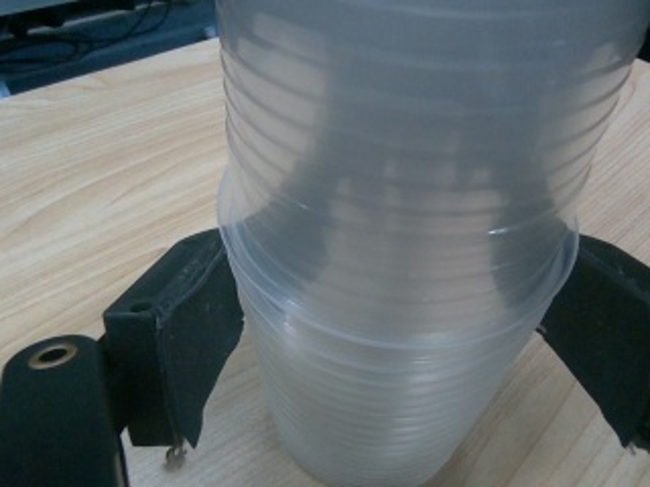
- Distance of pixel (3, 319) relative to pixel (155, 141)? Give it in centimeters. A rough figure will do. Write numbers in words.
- Thirteen centimetres
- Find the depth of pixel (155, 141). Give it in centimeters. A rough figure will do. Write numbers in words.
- Twenty-seven centimetres
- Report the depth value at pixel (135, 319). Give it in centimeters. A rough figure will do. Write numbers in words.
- Seven centimetres
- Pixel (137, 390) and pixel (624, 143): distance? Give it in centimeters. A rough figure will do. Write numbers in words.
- Thirty-one centimetres
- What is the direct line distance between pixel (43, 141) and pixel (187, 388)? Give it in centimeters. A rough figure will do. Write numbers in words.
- Twenty-six centimetres
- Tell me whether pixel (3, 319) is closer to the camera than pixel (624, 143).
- Yes
